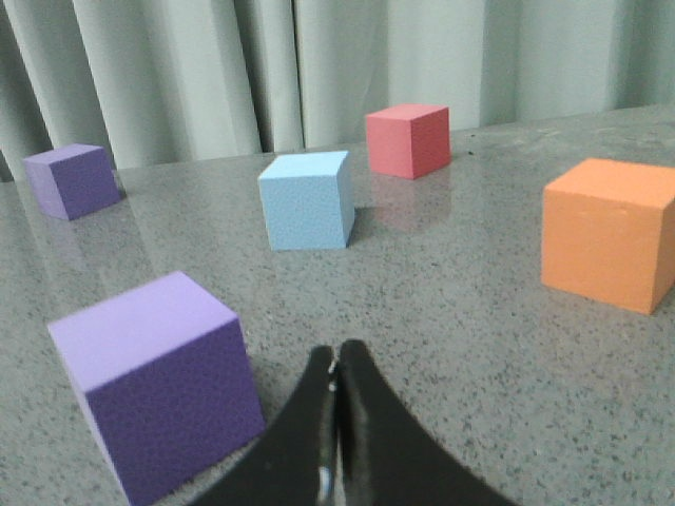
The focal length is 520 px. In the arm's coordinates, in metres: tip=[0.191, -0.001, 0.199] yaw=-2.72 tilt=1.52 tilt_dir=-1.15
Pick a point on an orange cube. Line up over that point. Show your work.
Orange cube: pixel (612, 231)
Going straight down, the gripper lands: below the picture
Error right in the picture ≈ 0.135 m
Error up in the picture ≈ 0.157 m
Picture right, in the arm's axes = (cos(yaw), sin(yaw)) = (cos(-2.72), sin(-2.72)) = (-0.912, -0.409)
Picture up, in the arm's axes = (-sin(yaw), cos(yaw)) = (0.409, -0.912)
Move = error right × picture right + error up × picture up = 0.135 × (-0.912, -0.409) + 0.157 × (0.409, -0.912) = (-0.059, -0.198) m
Goal = tip + move = (0.191, -0.001) + (-0.059, -0.198) = (0.132, -0.199) m
Length of the move = √((-0.059)² + (-0.198)²) = 0.207 m
Already lined up (within 0.02 m)? 0.207 ≥ 0.02, so no
